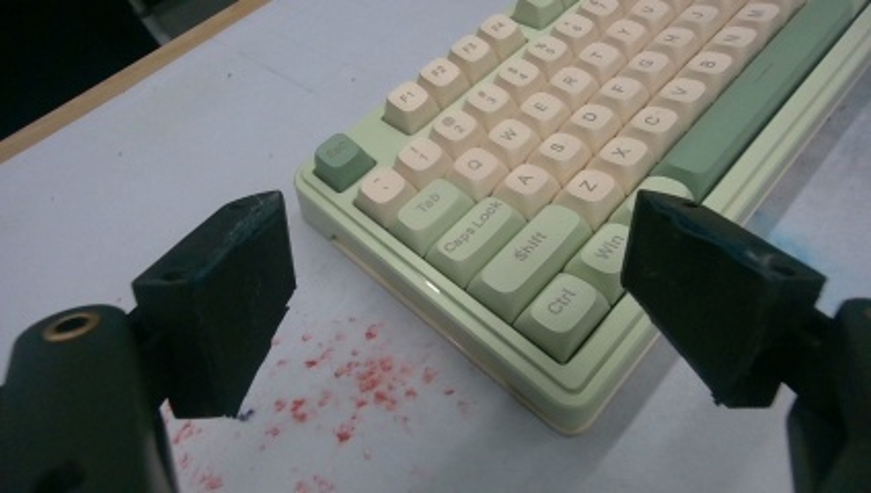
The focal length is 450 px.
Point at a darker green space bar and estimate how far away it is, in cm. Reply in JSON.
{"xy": [697, 161], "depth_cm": 14.3}
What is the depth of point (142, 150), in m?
0.279
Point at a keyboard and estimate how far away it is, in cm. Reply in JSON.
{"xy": [594, 99], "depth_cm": 17.1}
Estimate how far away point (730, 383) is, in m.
0.073
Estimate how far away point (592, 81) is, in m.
0.176
